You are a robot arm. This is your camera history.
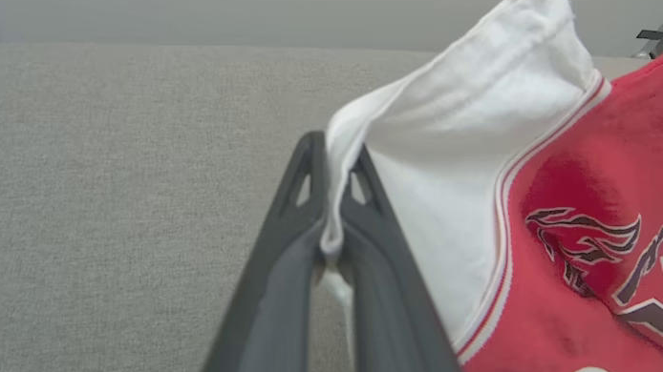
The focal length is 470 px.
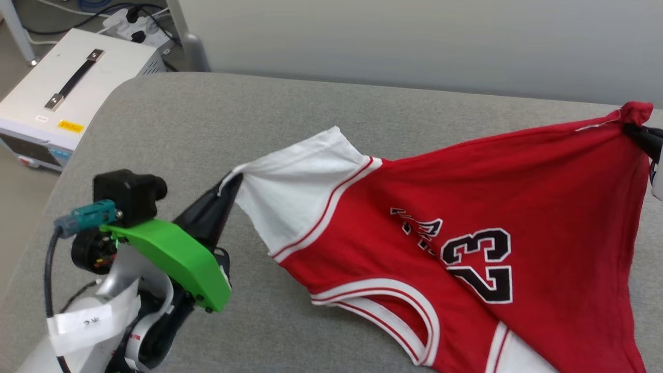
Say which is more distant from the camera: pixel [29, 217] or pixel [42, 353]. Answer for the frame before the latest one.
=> Pixel [29, 217].
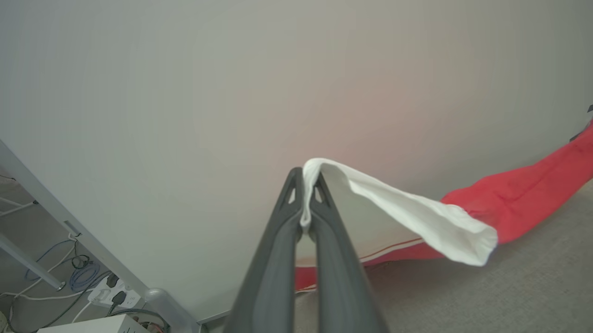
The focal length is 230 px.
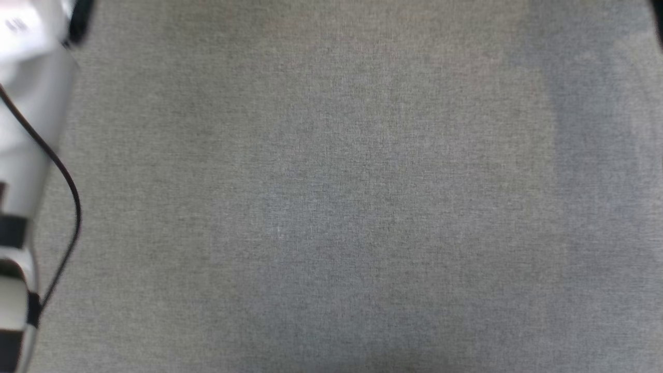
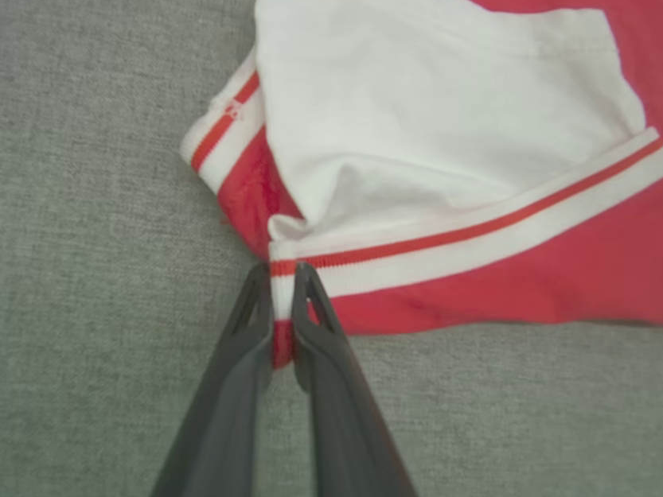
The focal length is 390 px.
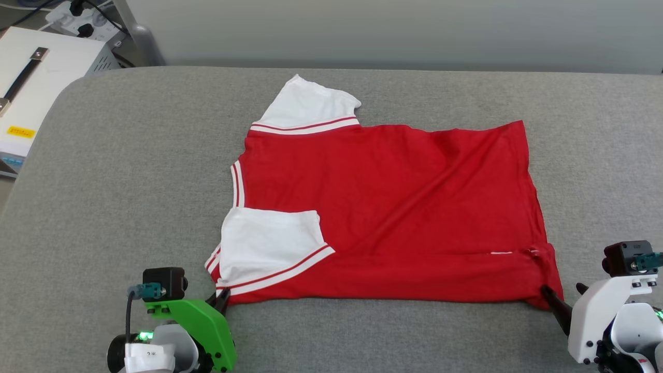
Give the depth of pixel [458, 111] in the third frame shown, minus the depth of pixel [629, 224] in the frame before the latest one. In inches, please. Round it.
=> 9 inches.
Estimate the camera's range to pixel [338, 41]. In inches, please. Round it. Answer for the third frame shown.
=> 12 inches.
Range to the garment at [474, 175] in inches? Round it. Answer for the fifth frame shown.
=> 6 inches.
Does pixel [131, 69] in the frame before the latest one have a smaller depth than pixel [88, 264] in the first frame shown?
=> Yes.
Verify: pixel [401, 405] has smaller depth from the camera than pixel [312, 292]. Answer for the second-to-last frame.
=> No.
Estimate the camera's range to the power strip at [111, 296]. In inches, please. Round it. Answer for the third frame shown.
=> 28 inches.
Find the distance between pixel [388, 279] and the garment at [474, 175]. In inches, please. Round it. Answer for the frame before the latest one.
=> 2 inches.
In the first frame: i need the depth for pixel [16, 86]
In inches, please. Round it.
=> 15 inches.
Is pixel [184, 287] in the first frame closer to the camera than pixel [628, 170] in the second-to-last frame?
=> No.
